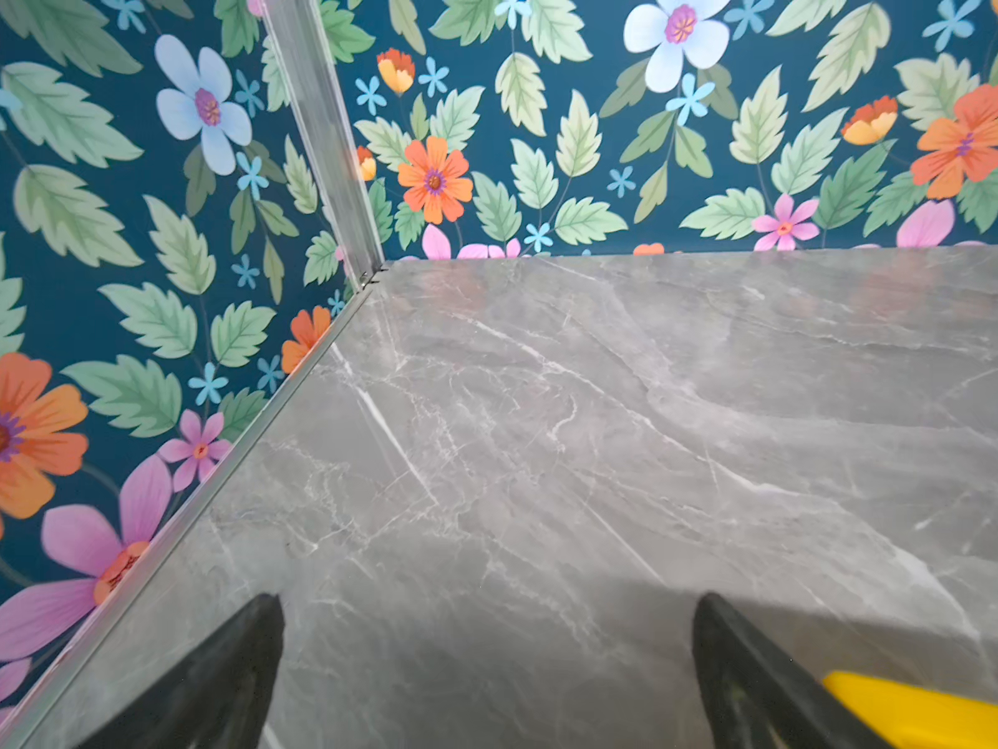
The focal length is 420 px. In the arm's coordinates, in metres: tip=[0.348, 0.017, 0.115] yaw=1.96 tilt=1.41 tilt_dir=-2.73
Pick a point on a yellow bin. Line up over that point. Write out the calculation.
Yellow bin: pixel (919, 719)
Going straight down, the gripper lands: below the picture
Offset right in the picture ≈ 0.091 m
Offset up in the picture ≈ -0.015 m (measured parallel to the ground, though from here the point appears above the landing spot)
Picture right, in the arm's axes = (cos(yaw), sin(yaw)) = (cos(1.96), sin(1.96)) = (-0.379, 0.925)
Picture up, in the arm's axes = (-sin(yaw), cos(yaw)) = (-0.925, -0.379)
Move = offset right × picture right + offset up × picture up = 0.091 × (-0.379, 0.925) + (-0.015) × (-0.925, -0.379) = (-0.021, 0.090) m
Target = tip + move = (0.348, 0.017) + (-0.021, 0.090) = (0.327, 0.107) m
Length of the move = √((-0.021)² + 0.090²) = 0.092 m
Lined up before moving (within 0.02 m)? 0.092 ≥ 0.02, so no
